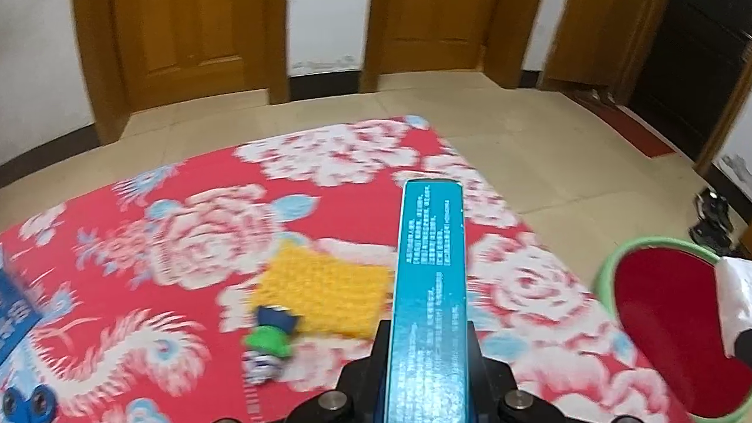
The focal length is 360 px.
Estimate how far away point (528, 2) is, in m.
1.632
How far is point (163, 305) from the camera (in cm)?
19.7
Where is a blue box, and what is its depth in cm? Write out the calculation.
Pixel: (427, 376)
Edge pixels: (391, 327), (466, 327)
Size in pixels = 466 - 391 = 75 px
Real size ≈ 1.8 cm
Depth = focal length × real size / size in pixels = 360 × 1.8 / 75 = 8.6 cm
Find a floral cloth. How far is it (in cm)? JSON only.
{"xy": [143, 270], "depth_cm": 21.0}
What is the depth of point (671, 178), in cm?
167.3
